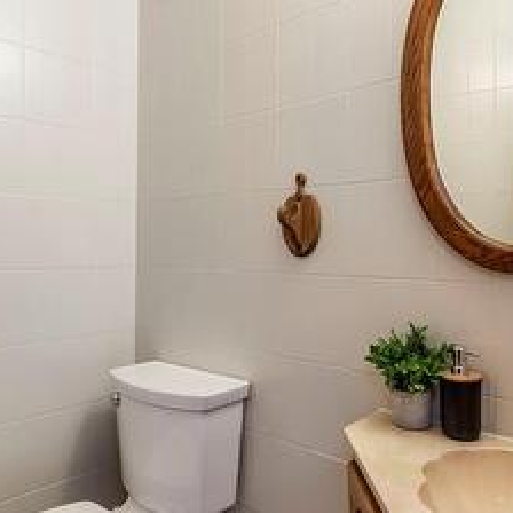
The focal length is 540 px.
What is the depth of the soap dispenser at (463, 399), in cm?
101.0
